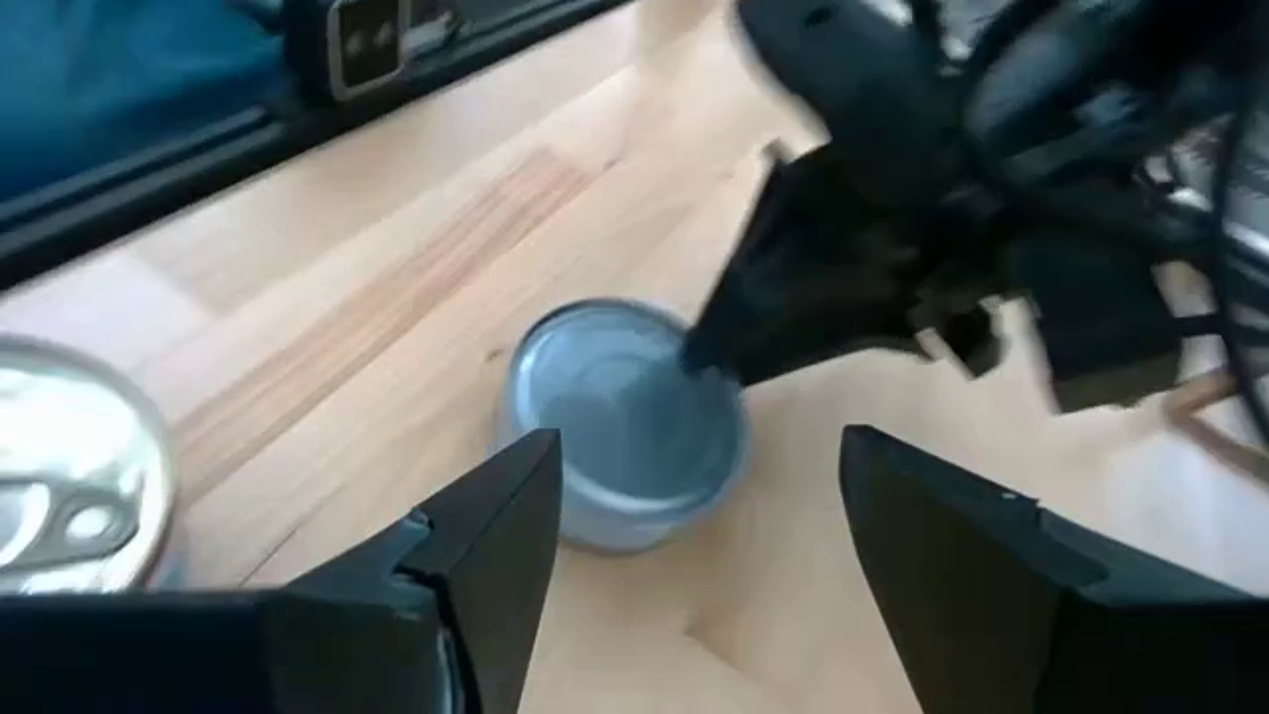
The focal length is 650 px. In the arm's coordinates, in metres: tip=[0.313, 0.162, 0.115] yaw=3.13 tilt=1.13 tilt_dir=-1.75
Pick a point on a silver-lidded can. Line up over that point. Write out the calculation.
Silver-lidded can: at (86, 455)
Going straight down, the gripper lands at: (534, 667)
Error right in the image ≈ -0.117 m
Error up in the image ≈ 0.022 m
Image right, in the arm's axes = (cos(yaw), sin(yaw)) = (cos(3.13), sin(3.13)) = (-1.000, 0.012)
Image up, in the arm's axes = (-sin(yaw), cos(yaw)) = (-0.012, -1.000)
Move = error right · image right + error up · image up = -0.117 · (-1.000, 0.012) + 0.022 · (-0.012, -1.000) = (0.117, -0.023) m
Goal = tip + move = (0.313, 0.162) + (0.117, -0.023) = (0.430, 0.139) m
Length of the move = √(0.117² + (-0.023)²) = 0.119 m
Lined up before the move (within 0.02 m)? 0.119 ≥ 0.02, so no
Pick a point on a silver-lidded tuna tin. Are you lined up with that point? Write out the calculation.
Silver-lidded tuna tin: at (649, 423)
Going straight down, the gripper lands at: (534, 667)
Error right in the image ≈ 0.026 m
Error up in the image ≈ 0.076 m
Image right, in the arm's axes = (cos(yaw), sin(yaw)) = (cos(3.13), sin(3.13)) = (-1.000, 0.012)
Image up, in the arm's axes = (-sin(yaw), cos(yaw)) = (-0.012, -1.000)
Move = error right · image right + error up · image up = 0.026 · (-1.000, 0.012) + 0.076 · (-0.012, -1.000) = (-0.027, -0.076) m
Goal = tip + move = (0.313, 0.162) + (-0.027, -0.076) = (0.286, 0.086) m
Length of the move = √((-0.027)² + (-0.076)²) = 0.081 m
Lined up (within 0.02 m)? 0.081 ≥ 0.02, so no
